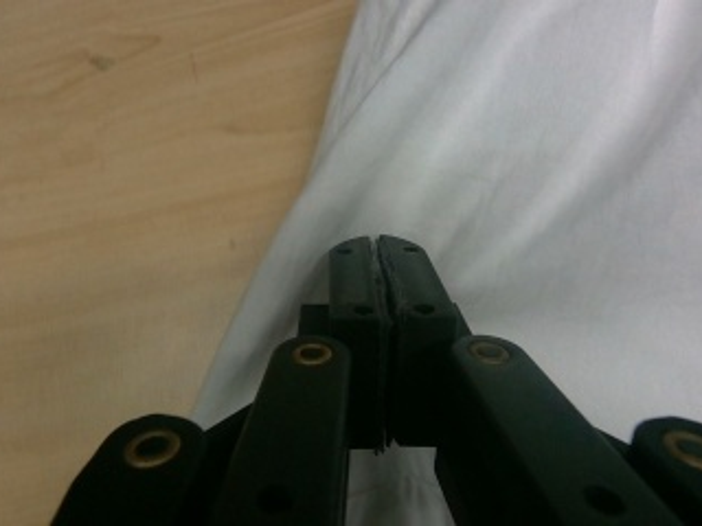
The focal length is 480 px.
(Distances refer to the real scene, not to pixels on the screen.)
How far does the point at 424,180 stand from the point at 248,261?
0.05 metres

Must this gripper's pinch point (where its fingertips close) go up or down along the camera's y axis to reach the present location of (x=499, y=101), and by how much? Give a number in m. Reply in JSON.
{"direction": "up", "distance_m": 0.056}

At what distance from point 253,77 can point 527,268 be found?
0.334 feet

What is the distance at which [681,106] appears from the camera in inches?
5.72

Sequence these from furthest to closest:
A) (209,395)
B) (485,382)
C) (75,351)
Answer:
(75,351)
(209,395)
(485,382)

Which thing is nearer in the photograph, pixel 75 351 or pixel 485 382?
pixel 485 382

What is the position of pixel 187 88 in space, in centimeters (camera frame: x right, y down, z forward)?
(-5.3, -5.6, 15.1)

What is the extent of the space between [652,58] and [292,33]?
117 mm

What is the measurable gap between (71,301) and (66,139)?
0.06m

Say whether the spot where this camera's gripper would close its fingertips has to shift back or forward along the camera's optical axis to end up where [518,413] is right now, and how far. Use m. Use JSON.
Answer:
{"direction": "back", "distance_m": 0.052}

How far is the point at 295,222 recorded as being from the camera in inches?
4.48

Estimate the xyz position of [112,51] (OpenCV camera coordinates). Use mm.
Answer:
(-84, -75, 163)

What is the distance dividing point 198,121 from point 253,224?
0.146 ft

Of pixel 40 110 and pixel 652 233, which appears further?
pixel 40 110

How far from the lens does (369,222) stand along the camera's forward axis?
120mm

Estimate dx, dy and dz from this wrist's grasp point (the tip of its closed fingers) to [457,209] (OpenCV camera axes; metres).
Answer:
(0.023, -0.022, 0.011)

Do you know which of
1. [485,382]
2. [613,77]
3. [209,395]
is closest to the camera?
[485,382]

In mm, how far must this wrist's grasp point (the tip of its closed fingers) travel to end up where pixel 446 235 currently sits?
25

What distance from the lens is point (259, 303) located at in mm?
100

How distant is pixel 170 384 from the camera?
107 mm

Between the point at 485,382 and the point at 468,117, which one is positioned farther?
the point at 468,117

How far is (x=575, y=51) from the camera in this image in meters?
0.15

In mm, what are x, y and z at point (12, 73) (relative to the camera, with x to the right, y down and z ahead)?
(-120, -67, 162)

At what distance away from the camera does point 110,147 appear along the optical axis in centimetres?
14.2

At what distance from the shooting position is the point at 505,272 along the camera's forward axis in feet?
0.37

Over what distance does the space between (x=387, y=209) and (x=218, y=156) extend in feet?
0.17

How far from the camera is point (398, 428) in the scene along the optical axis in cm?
8.3
